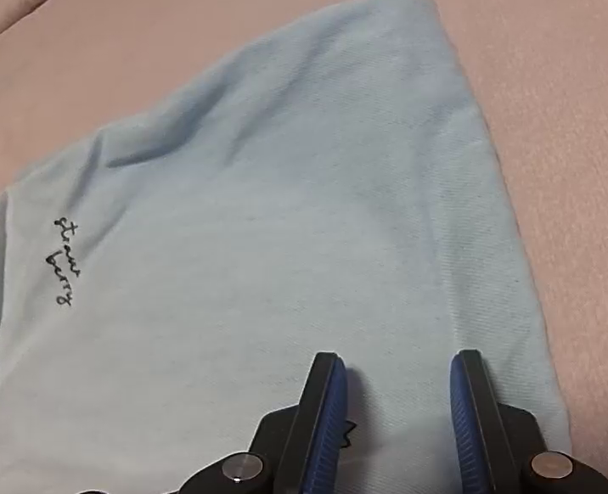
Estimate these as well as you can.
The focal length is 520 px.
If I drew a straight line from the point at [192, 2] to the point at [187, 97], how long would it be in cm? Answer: 22.9 cm
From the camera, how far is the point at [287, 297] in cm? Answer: 15.5 cm
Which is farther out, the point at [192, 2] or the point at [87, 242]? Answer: The point at [192, 2]
